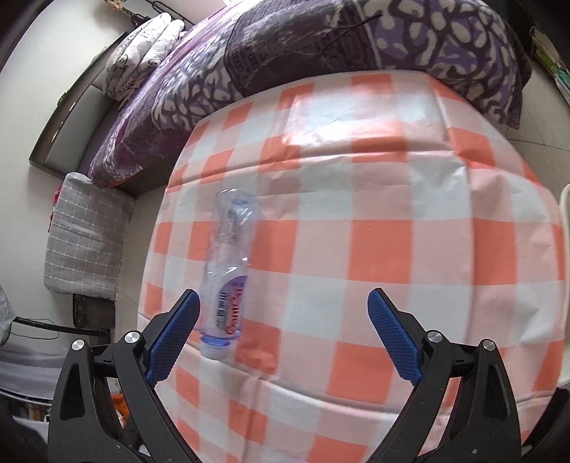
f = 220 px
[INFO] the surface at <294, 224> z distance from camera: 22.8 cm.
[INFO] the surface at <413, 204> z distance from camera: 17.1 cm.
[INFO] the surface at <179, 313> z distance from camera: 8.7 cm.
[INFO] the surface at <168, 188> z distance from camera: 37.8 cm.
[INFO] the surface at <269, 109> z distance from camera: 29.8 cm.
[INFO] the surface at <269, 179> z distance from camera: 25.1 cm.
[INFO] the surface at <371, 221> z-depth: 18.9 cm.
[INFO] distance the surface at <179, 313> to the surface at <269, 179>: 19.3 cm.
